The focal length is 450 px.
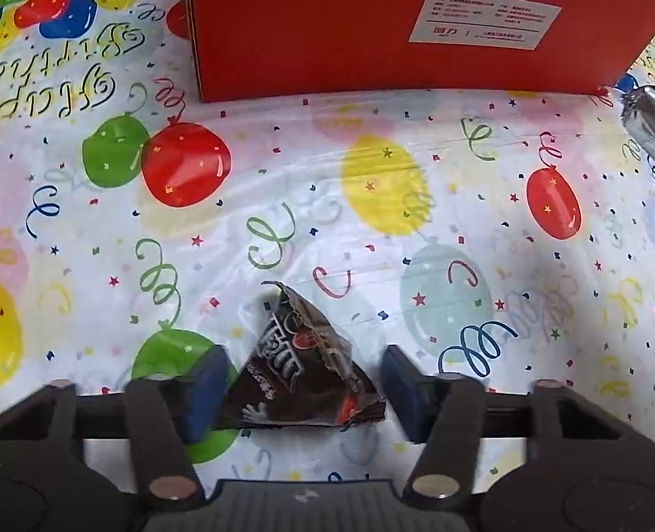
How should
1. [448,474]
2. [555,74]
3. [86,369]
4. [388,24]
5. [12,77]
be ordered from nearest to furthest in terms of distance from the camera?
1. [448,474]
2. [86,369]
3. [388,24]
4. [12,77]
5. [555,74]

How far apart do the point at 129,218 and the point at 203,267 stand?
42mm

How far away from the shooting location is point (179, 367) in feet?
0.536

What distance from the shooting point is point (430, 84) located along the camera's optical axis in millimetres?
230

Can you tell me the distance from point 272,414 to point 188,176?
0.114 metres

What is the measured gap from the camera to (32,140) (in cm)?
18.8

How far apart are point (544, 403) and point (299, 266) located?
120 millimetres

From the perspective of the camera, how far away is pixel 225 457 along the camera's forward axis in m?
0.154

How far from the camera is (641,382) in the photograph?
0.618 ft

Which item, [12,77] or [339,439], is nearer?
[339,439]

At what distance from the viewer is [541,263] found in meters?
0.205

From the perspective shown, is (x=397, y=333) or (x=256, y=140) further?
(x=256, y=140)

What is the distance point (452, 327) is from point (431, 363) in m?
0.019

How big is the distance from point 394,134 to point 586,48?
138mm

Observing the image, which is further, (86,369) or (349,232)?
(349,232)

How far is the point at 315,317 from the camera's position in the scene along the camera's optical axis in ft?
0.502

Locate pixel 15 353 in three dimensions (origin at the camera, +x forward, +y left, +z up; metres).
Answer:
(0.152, 0.130, -0.038)

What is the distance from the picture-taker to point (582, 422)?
8.0 centimetres

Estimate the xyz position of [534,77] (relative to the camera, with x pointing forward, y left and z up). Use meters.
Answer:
(0.237, -0.128, 0.113)

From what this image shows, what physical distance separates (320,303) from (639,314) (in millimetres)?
176

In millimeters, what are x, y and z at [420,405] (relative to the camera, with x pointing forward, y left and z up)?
(104, -23, -34)

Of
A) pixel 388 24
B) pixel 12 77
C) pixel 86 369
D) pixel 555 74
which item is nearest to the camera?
pixel 86 369

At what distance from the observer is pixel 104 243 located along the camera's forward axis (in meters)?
0.176
